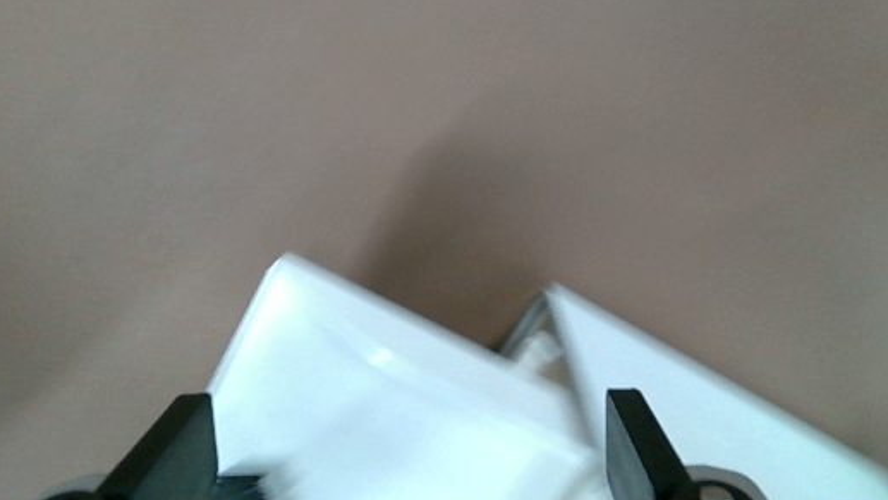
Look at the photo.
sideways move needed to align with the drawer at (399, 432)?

left by 20mm

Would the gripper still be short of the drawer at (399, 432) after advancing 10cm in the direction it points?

yes

